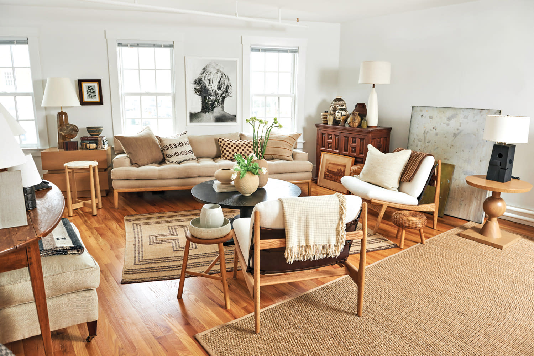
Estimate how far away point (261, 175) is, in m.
3.54
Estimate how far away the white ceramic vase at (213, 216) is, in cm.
240.4
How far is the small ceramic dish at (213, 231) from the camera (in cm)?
233.6
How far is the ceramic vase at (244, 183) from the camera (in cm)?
326.4
